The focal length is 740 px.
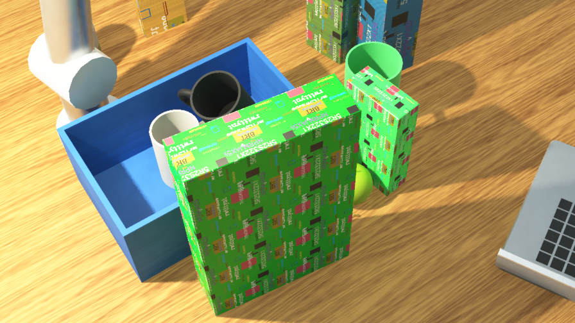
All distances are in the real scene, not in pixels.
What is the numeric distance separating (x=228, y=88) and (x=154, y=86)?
0.109m

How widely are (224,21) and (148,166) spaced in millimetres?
322

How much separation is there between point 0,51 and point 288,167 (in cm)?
70.0

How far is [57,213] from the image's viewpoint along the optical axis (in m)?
1.042

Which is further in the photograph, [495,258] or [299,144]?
[495,258]

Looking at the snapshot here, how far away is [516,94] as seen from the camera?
3.785 feet

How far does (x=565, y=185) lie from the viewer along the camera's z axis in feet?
3.399

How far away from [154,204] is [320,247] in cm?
25.8

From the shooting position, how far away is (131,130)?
1054mm

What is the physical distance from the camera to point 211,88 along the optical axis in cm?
97.6

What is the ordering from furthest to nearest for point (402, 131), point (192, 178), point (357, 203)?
point (357, 203) → point (402, 131) → point (192, 178)

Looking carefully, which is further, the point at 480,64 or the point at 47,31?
the point at 480,64

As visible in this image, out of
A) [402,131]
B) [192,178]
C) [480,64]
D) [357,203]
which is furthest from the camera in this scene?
[480,64]

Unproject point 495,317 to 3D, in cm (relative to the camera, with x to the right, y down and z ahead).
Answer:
(26.3, 19.8, 93.4)

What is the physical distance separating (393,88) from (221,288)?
1.084 feet

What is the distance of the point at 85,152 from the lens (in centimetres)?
103.0

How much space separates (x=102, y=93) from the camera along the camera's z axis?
3.343ft

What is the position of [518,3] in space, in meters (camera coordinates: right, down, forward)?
(0.400, -0.273, 1.276)

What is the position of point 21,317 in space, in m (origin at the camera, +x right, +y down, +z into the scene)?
(-0.342, 0.201, 0.949)

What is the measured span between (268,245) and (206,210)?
5.47 inches

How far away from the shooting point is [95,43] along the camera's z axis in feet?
3.739

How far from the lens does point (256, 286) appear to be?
3.061ft
